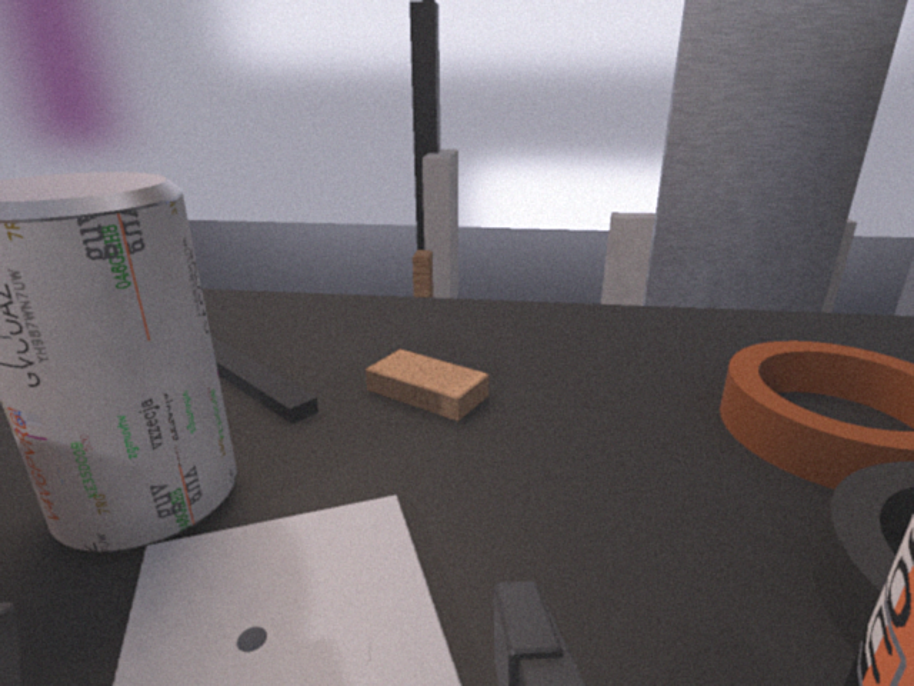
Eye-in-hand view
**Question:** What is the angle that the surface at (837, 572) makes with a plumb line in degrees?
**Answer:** Roughly 0 degrees

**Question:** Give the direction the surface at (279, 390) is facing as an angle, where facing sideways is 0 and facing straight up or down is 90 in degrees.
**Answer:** Roughly 89 degrees

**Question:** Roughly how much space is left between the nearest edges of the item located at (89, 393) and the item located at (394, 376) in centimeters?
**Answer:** Roughly 8 cm

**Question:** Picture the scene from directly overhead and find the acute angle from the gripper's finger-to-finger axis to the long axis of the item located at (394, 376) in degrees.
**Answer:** Roughly 35 degrees

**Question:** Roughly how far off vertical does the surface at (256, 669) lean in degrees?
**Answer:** Roughly 90 degrees

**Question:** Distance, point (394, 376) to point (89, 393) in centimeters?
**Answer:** Roughly 14 cm

